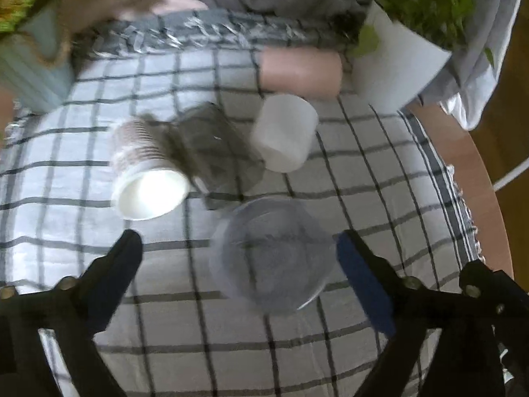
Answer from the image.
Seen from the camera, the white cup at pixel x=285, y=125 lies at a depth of 23.9 centimetres.
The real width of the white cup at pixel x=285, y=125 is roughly 6.2 centimetres.
